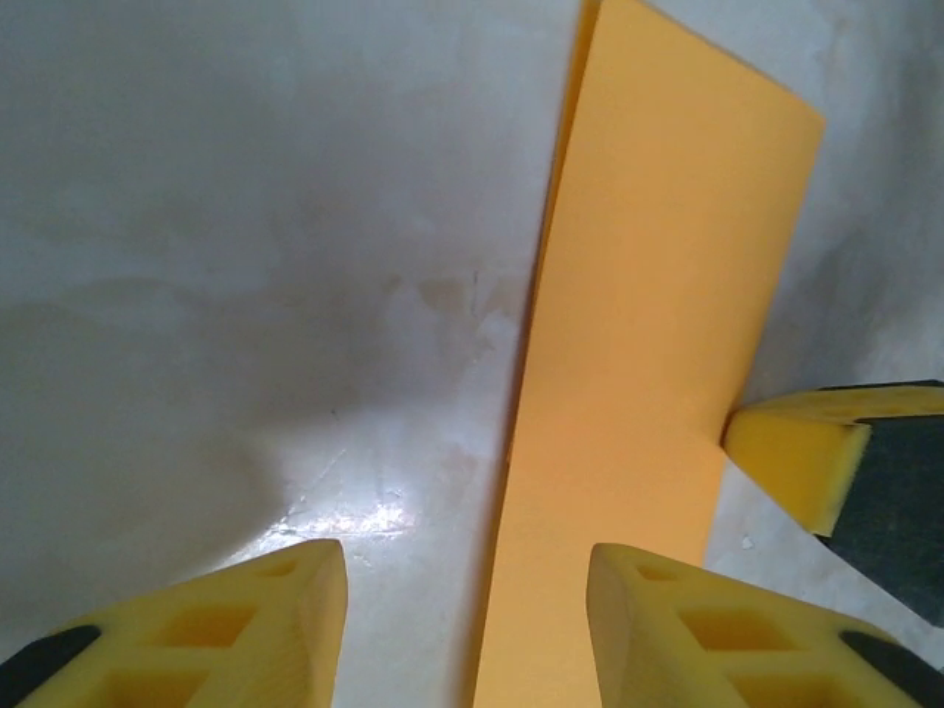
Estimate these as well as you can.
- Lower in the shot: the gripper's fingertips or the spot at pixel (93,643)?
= the spot at pixel (93,643)
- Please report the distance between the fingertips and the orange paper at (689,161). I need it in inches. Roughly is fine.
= 4
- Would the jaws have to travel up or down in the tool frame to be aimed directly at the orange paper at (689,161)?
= up
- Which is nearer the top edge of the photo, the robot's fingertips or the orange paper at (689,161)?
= the orange paper at (689,161)
